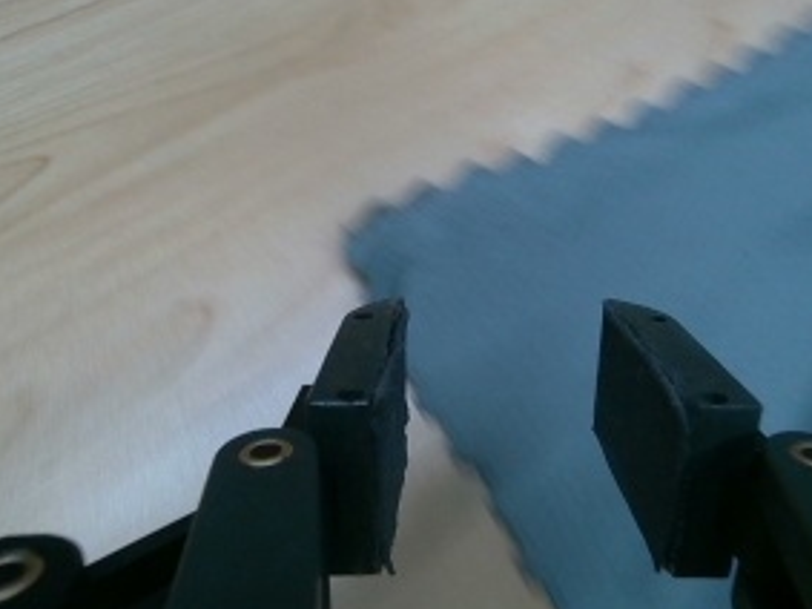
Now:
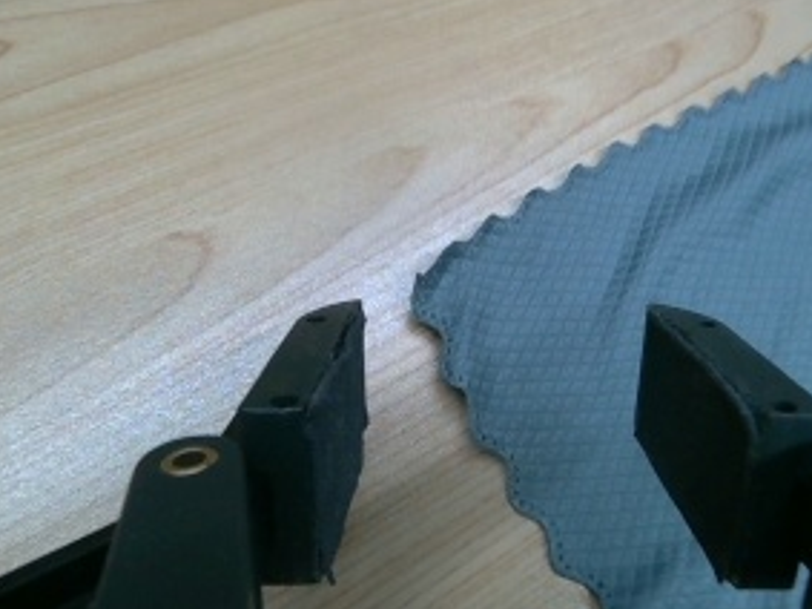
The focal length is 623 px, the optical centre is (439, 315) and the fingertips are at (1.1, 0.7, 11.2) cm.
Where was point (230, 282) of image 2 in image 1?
[229, 340]
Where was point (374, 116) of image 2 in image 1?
[353, 178]
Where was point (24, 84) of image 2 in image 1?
[61, 191]
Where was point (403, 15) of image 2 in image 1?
[375, 80]
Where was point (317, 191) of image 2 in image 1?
[302, 251]
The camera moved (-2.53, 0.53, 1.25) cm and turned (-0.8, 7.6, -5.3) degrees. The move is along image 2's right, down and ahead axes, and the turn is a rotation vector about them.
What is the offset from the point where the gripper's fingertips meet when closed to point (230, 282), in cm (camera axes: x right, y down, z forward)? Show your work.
In image 1: (229, 340)
Lens distortion: small
With the camera's turn undone = (229, 340) rotated by (0.8, -7.6, 5.3) degrees = (131, 308)
Disparity in x = 131 - 230 = -99 px
Pixels from centre = 131 - 439 = -308 px
Depth = (focal length * move right - pixels from centre * move ahead) / disparity = (623 * (-2.53) - (-308) * 1.25) / (-99) = (-1576.19 - (-385)) / (-99) = -1191.19 / (-99) = 12.0 cm
Right of the camera = (x - centre x) * depth / focal length = (230 - 439) * 12.0 / 623 = -4.0 cm
Down from the camera = (y - centre y) * depth / focal length = (282 - 315) * 12.0 / 623 = -0.6 cm
Offset = (right, down, depth) - fingertips = (-4.0, -0.6, 12.0) - (1.1, 0.7, 11.2) = (-5.1, -1.3, 0.8) cm
Between the fingers? no
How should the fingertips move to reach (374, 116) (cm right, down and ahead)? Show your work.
In image 1: (353, 178)
Lens distortion: small
With the camera's turn undone = (353, 178) rotated by (0.8, -7.6, 5.3) degrees = (280, 154)
Disparity in x = 280 - 374 = -94 px
Pixels from centre = 280 - 439 = -159 px
Depth = (focal length * move right - pixels from centre * move ahead) / disparity = (623 * (-2.53) - (-159) * 1.25) / (-94) = (-1576.19 - (-198.75)) / (-94) = -1377.44 / (-94) = 14.7 cm
Right of the camera = (x - centre x) * depth / focal length = (374 - 439) * 14.7 / 623 = -1.5 cm
Down from the camera = (y - centre y) * depth / focal length = (116 - 315) * 14.7 / 623 = -4.7 cm
Offset = (right, down, depth) - fingertips = (-1.5, -4.7, 14.7) - (1.1, 0.7, 11.2) = (-2.6, -5.4, 3.5) cm
Between the fingers? no
